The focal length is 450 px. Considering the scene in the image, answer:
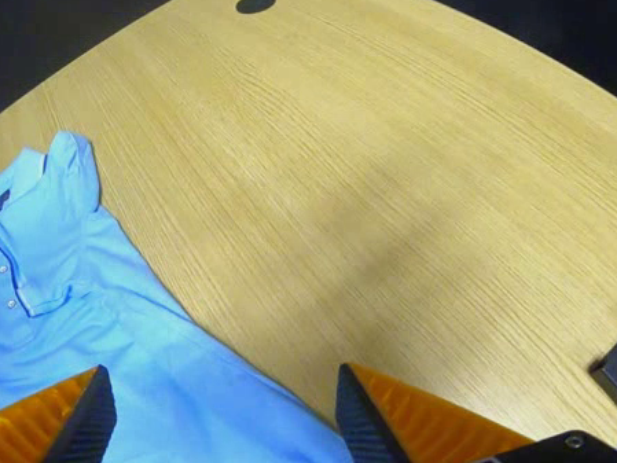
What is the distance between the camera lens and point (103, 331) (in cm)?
28.2

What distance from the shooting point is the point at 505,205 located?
28.3cm

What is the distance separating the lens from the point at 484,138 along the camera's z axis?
312 mm

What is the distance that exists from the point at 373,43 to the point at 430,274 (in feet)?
0.88

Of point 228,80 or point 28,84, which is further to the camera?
point 28,84

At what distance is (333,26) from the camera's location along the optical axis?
42.6 cm

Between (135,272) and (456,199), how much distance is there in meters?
0.23

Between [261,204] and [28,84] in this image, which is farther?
[28,84]

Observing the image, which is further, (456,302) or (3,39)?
(3,39)

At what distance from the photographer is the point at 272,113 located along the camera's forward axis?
0.38m

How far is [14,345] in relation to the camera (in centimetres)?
28.2

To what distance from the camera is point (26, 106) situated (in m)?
0.50

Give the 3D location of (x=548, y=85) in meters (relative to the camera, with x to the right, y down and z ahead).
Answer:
(0.210, -0.128, 0.315)

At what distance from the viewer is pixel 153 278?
29.8 cm

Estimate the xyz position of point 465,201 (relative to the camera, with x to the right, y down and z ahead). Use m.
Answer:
(0.110, -0.021, 0.293)

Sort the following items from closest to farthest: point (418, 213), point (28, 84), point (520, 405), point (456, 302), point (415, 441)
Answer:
point (415, 441) < point (520, 405) < point (456, 302) < point (418, 213) < point (28, 84)

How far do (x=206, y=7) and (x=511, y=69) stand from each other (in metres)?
0.40

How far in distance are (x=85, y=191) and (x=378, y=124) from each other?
25.8 centimetres

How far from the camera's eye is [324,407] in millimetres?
243

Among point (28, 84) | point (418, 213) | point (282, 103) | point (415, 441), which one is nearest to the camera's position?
point (415, 441)

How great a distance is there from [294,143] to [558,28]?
0.64 meters

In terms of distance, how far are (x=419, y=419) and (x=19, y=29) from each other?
0.61 meters

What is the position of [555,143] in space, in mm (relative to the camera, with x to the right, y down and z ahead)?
(191, -67, 291)
